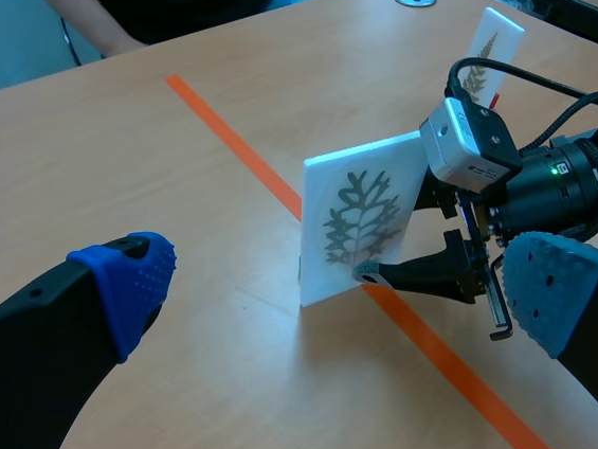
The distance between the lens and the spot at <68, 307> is 3.1 inches.
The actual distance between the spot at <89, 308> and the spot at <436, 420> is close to 11.0 inches.
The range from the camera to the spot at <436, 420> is 11.4 inches.
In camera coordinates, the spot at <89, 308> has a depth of 3.3 inches.
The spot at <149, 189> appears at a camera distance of 17.0 inches.
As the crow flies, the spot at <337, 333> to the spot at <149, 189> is 9.6 inches.
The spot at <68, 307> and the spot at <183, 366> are 10.1 inches apart.
